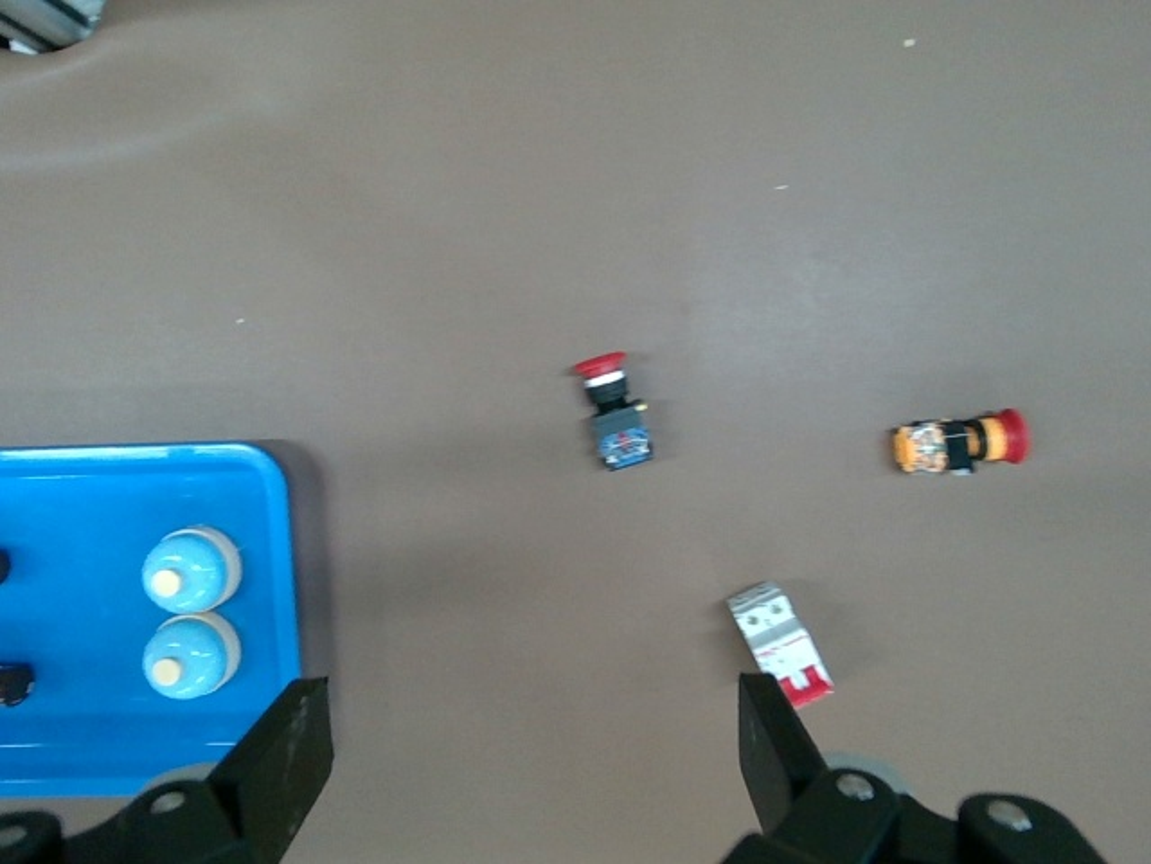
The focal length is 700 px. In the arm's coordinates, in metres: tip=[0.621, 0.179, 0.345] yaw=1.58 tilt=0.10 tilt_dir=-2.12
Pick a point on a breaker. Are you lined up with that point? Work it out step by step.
Breaker: pixel (781, 645)
Spot straight below the gripper: (599, 485)
Gap right in the picture ≈ 0.120 m
Gap up in the picture ≈ -0.097 m
Picture right, in the arm's axes = (cos(yaw), sin(yaw)) = (cos(1.58), sin(1.58)) = (-0.009, 1.000)
Picture up, in the arm's axes = (-sin(yaw), cos(yaw)) = (-1.000, -0.009)
Move = gap right · picture right + gap up · picture up = 0.120 · (-0.009, 1.000) + (-0.097) · (-1.000, -0.009) = (0.096, 0.121) m
New position = tip + move = (0.621, 0.179) + (0.096, 0.121) = (0.717, 0.300) m
Distance to move = √(0.096² + 0.121²) = 0.154 m
Lined up (within 0.02 m)? 0.154 ≥ 0.02, so no
